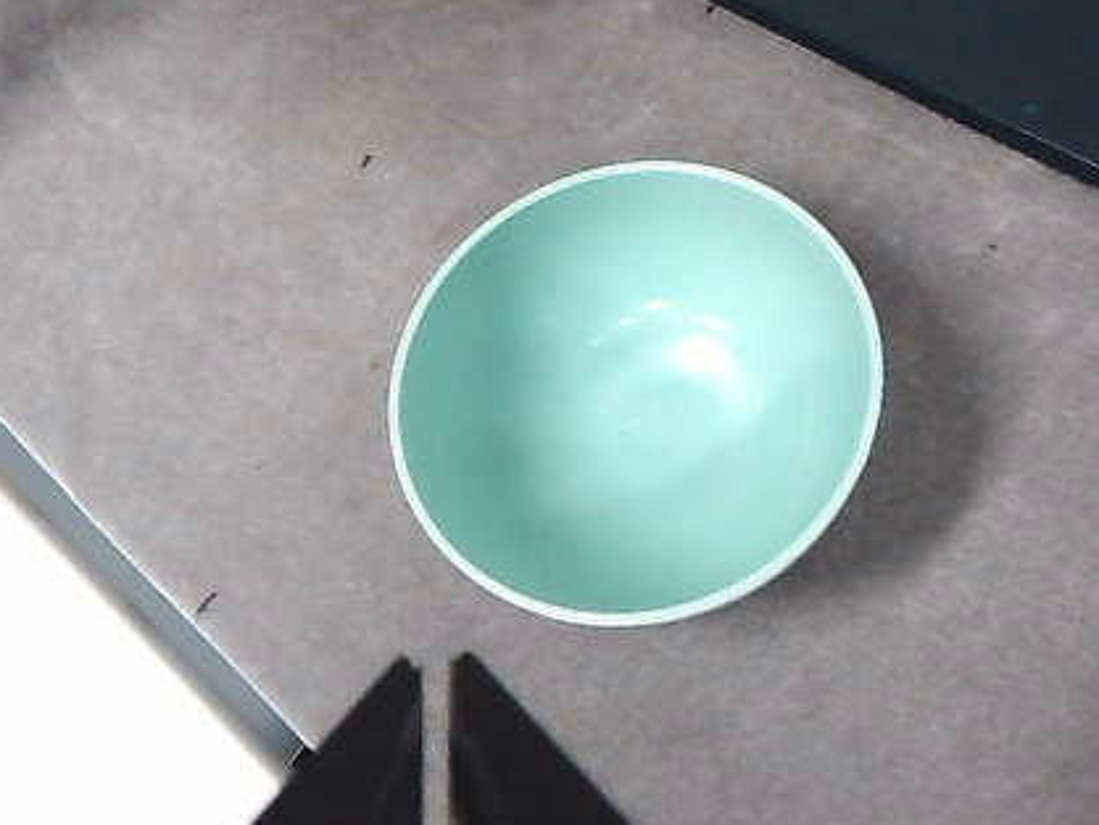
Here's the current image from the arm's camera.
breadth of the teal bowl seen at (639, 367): 12 centimeters.
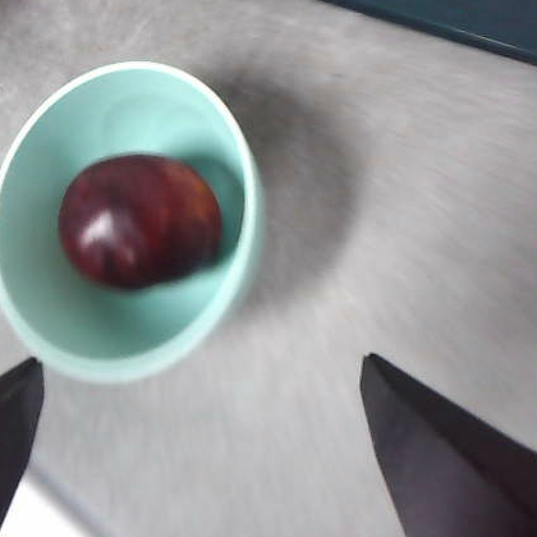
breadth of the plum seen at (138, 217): 6 centimeters.
